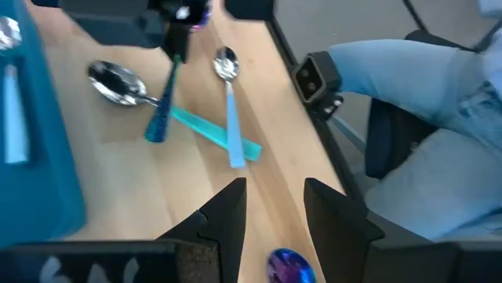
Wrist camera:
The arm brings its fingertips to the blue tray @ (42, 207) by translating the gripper nineteen centimetres to the left, seven centimetres down and nine centimetres forward.
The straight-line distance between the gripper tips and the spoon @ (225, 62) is twenty-two centimetres.
